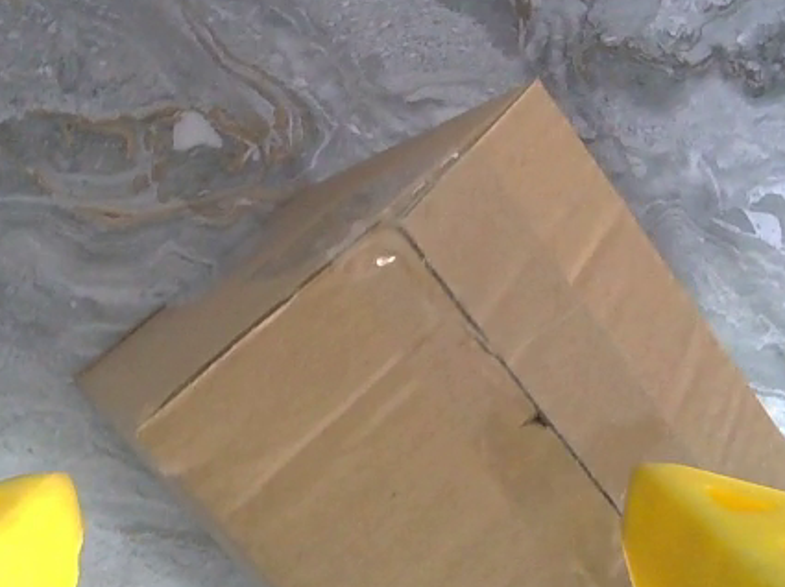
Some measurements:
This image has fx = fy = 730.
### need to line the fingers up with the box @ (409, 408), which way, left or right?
Should be right.

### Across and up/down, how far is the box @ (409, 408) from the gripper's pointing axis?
Move 1.3 cm right and 2.9 cm down.

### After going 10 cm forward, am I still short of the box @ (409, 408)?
No

